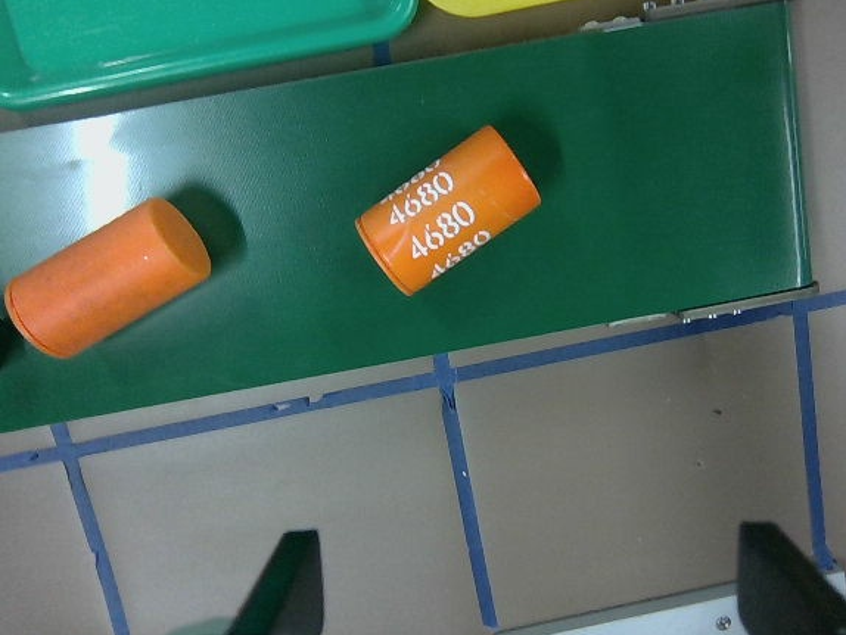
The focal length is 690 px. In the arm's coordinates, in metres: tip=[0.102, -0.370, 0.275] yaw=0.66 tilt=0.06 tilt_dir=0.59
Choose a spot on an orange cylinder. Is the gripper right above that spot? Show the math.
Orange cylinder: pixel (145, 257)
Where the gripper would land: (469, 336)
Gap right in the picture ~ -0.157 m
Gap up in the picture ~ 0.061 m
Picture right, in the arm's axes = (cos(yaw), sin(yaw)) = (cos(0.66), sin(0.66)) = (0.790, 0.613)
Picture up, in the arm's axes = (-sin(yaw), cos(yaw)) = (-0.613, 0.790)
Move = gap right * picture right + gap up * picture up = -0.157 * (0.790, 0.613) + 0.061 * (-0.613, 0.790) = (-0.161, -0.048) m
Target = tip + move = (0.102, -0.370) + (-0.161, -0.048) = (-0.059, -0.418) m
Length of the move = sqrt((-0.161)**2 + (-0.048)**2) = 0.168 m
Lined up (within 0.02 m)? 0.168 >= 0.02, so no
